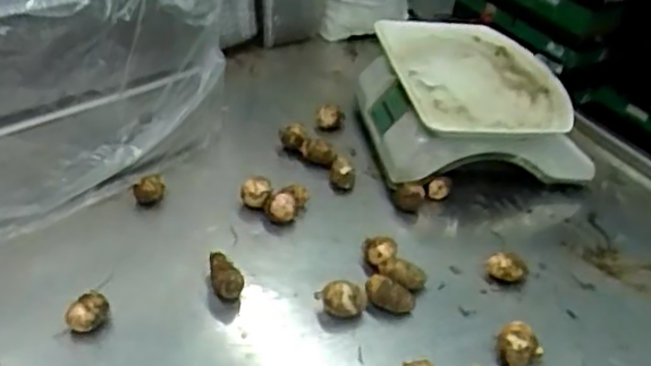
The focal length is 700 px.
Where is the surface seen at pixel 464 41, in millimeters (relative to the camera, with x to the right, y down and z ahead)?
(199, -204, 1004)

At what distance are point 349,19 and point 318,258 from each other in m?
0.505

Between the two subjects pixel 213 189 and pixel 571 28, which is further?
pixel 571 28

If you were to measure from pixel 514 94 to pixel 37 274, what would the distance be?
623mm

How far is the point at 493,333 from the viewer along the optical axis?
0.754 m

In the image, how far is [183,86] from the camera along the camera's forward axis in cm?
84.6

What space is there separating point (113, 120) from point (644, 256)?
2.179 ft

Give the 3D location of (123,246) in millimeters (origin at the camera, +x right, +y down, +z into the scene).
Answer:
(-234, 74, 804)

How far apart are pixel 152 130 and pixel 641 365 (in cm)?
60.1

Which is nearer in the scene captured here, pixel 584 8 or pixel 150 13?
pixel 150 13

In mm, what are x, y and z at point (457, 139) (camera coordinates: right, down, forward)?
(162, -53, 858)

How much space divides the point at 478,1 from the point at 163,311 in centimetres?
113.5

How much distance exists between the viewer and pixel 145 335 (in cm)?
70.2

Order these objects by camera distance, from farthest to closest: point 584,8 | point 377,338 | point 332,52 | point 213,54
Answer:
point 584,8 > point 332,52 > point 213,54 > point 377,338

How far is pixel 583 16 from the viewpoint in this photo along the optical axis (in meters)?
1.434

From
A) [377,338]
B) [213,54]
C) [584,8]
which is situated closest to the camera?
[377,338]

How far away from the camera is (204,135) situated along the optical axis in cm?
91.0

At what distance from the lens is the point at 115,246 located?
0.800 meters

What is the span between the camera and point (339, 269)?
79.3 cm

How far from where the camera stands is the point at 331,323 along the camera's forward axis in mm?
736

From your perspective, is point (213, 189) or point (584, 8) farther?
point (584, 8)

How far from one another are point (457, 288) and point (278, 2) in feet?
1.796

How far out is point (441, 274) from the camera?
81.0 cm
